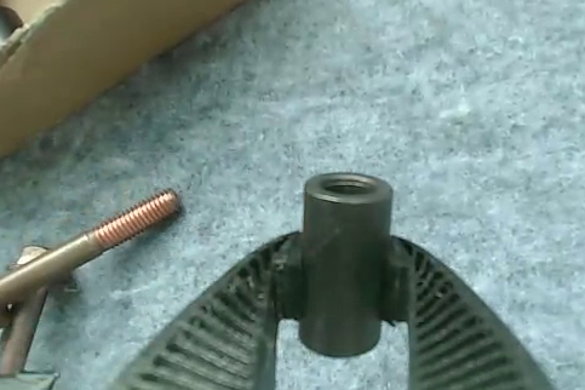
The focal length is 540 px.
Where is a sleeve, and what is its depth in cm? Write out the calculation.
Position in the image: (345, 207)
Opposite edges: (340, 358), (348, 174)
Apparent size = sqrt((348 - 340)**2 + (358 - 174)**2) = 184 px
True size ~ 3.9 cm
Distance from the camera = focal length * true size / apparent size = 540 * 3.9 / 184 = 11.4 cm
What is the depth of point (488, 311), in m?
0.098
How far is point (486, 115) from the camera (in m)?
0.169
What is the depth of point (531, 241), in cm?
16.0
